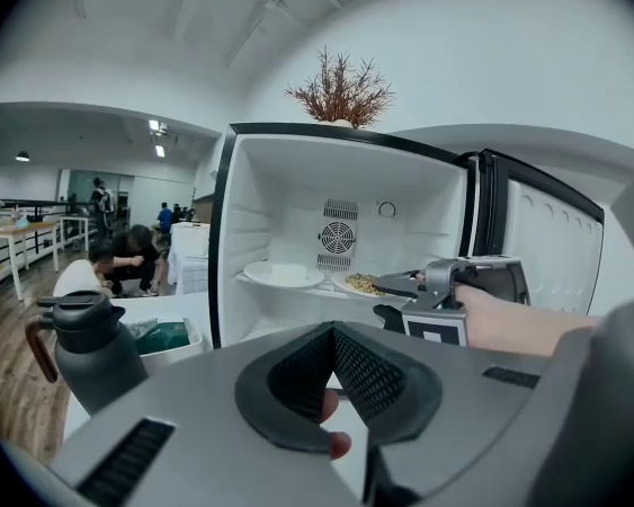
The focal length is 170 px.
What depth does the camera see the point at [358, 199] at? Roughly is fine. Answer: The camera is 42 centimeters from the point at [358, 199].
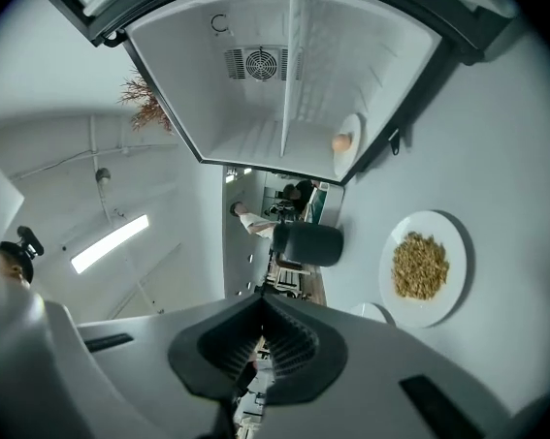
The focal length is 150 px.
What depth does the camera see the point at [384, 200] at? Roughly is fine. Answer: The camera is 27 centimeters from the point at [384, 200].
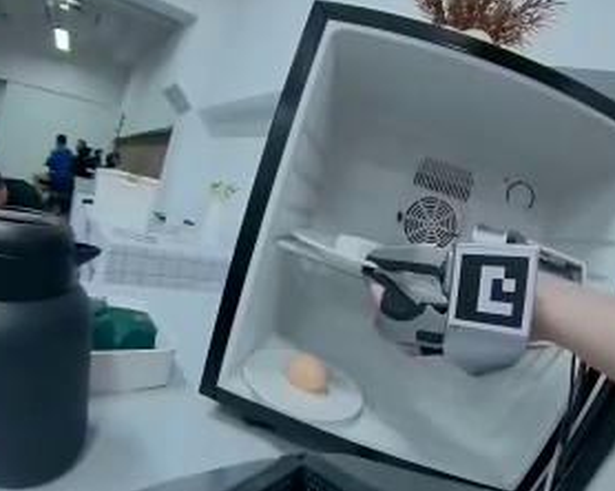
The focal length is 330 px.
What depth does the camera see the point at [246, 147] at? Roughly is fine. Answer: The camera is 184 centimeters from the point at [246, 147].
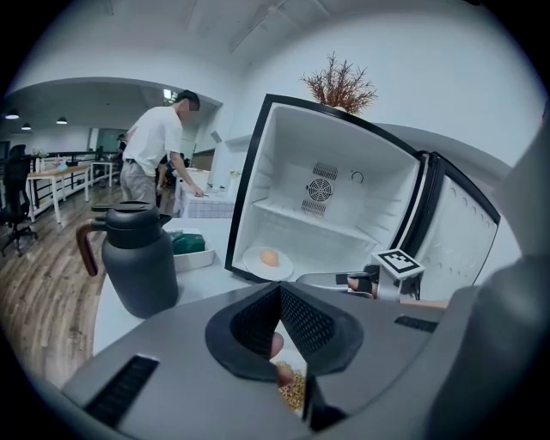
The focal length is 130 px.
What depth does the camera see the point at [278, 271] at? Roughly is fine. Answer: The camera is 35 centimeters from the point at [278, 271].
